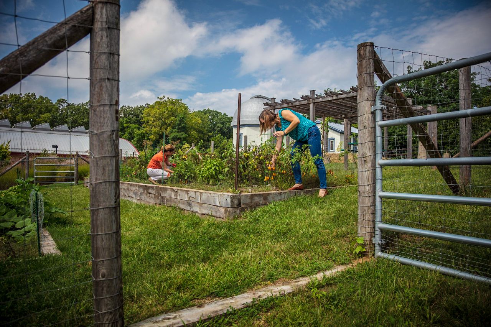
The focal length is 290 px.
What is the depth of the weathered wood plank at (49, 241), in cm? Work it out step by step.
Endpoints: (43, 228), (57, 254)
Actual size: about 36.8 cm
Size in pixels = sqrt((57 - 43)^2 + (254 - 228)^2) = 30 px
Distance = focal length * actual size / size in pixels = 290 * 36.8 / 30 = 355.7 cm
